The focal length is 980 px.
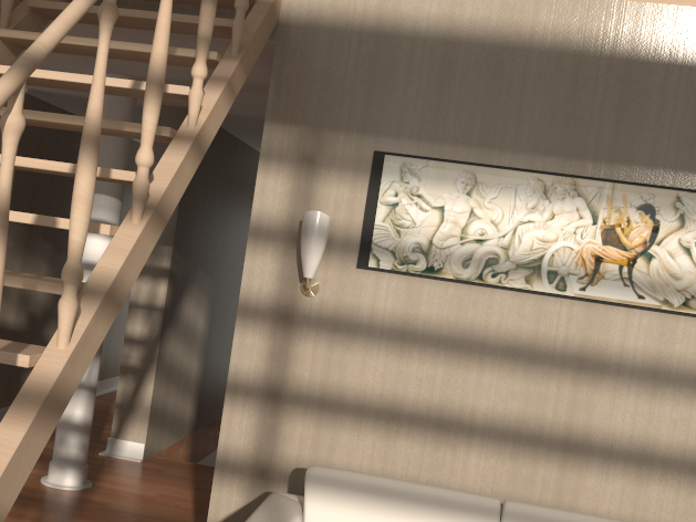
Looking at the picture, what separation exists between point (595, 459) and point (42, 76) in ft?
8.47

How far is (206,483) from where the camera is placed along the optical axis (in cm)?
618

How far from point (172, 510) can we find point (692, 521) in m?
2.80

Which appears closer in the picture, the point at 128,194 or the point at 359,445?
the point at 359,445

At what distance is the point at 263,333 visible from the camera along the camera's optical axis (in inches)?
163

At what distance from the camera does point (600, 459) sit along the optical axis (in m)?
3.98

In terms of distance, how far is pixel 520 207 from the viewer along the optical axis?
402cm

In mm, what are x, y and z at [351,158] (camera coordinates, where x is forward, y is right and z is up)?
(4115, 12, 425)

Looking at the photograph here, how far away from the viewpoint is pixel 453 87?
408 centimetres

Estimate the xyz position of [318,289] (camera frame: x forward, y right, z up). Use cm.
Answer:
(411, -13, -12)

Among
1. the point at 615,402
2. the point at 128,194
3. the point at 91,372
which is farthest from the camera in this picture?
the point at 128,194

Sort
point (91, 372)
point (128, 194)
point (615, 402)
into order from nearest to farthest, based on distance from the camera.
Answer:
point (615, 402) → point (91, 372) → point (128, 194)

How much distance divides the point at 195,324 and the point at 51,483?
6.88 feet

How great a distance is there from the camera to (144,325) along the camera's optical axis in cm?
653

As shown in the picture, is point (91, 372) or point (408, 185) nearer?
point (408, 185)

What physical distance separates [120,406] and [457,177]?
136 inches

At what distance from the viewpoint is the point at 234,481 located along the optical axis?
13.6 ft

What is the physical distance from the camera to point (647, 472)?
13.0 ft

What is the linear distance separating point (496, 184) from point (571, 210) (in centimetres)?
31

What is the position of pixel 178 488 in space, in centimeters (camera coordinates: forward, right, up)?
(595, -104, -140)

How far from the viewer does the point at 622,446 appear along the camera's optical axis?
3972 mm

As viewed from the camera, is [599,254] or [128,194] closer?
[599,254]

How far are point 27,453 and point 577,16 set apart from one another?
2.85m
